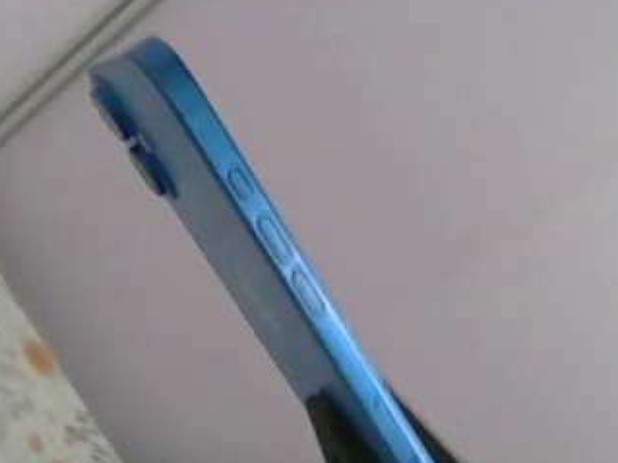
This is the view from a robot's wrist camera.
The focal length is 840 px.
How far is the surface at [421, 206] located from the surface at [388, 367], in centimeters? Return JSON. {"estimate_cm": 16.4}
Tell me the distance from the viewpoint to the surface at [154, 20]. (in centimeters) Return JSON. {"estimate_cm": 90.1}
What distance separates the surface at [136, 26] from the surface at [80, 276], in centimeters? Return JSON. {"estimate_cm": 28.1}
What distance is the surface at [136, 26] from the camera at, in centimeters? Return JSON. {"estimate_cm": 90.3}
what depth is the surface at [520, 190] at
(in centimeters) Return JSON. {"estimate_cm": 83.0}
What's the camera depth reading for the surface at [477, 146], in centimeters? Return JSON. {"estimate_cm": 83.7}
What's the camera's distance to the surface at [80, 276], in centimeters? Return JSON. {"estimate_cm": 92.4}
